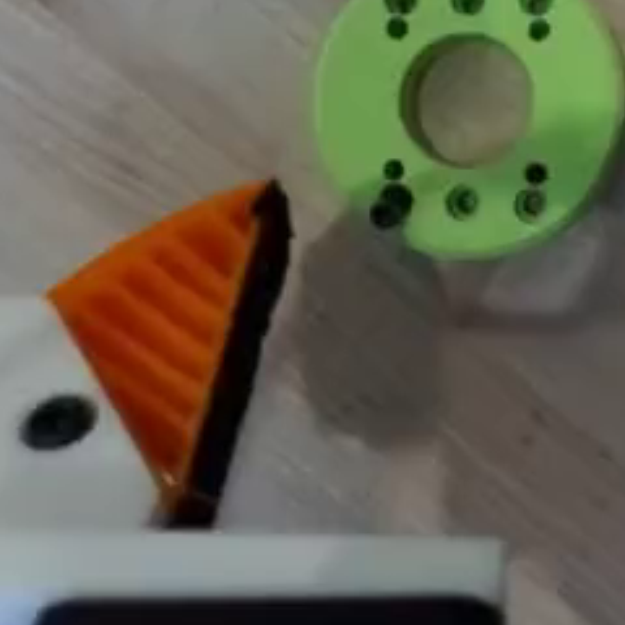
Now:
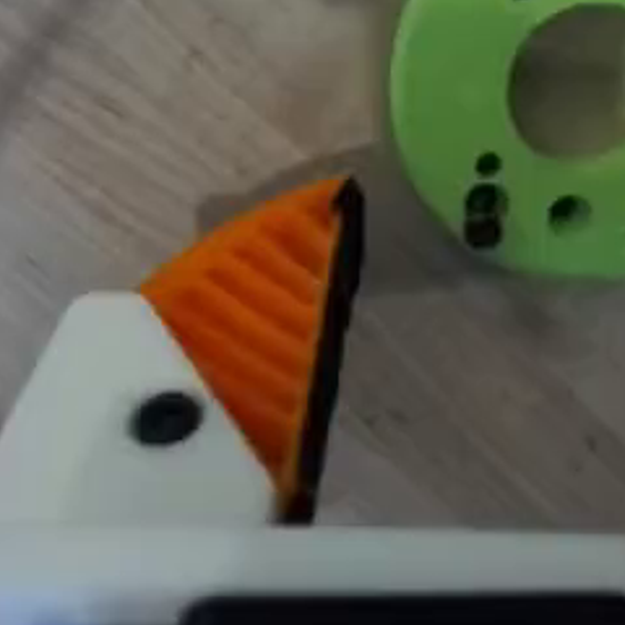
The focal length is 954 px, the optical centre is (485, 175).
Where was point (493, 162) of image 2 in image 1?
[397, 167]
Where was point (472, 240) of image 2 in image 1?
[379, 225]
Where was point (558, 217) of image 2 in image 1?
[456, 205]
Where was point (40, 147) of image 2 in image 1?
[86, 207]
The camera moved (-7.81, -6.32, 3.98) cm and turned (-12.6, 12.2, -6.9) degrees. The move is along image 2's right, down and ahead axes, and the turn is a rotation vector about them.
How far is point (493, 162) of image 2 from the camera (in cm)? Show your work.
In image 1: (397, 167)
Lens distortion: small
With the camera's turn undone = (397, 167) rotated by (12.6, -12.2, 6.9) degrees = (194, -77)
Parallax in x = 194 - 493 = -299 px
Pixels from centre = 194 - 485 = -291 px
Depth = (focal length * move right - pixels from centre * move ahead) / parallax = (954 * (-7.81) - (-291) * 3.98) / (-299) = (-7450.74 - (-1158.18)) / (-299) = -6292.56 / (-299) = 21.0 cm
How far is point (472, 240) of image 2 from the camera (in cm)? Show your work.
In image 1: (379, 225)
Lens distortion: small
With the camera's turn undone = (379, 225) rotated by (12.6, -12.2, 6.9) degrees = (169, -16)
Parallax in x = 169 - 472 = -303 px
Pixels from centre = 169 - 485 = -316 px
Depth = (focal length * move right - pixels from centre * move ahead) / parallax = (954 * (-7.81) - (-316) * 3.98) / (-303) = (-7450.74 - (-1257.68)) / (-303) = -6193.06 / (-303) = 20.4 cm
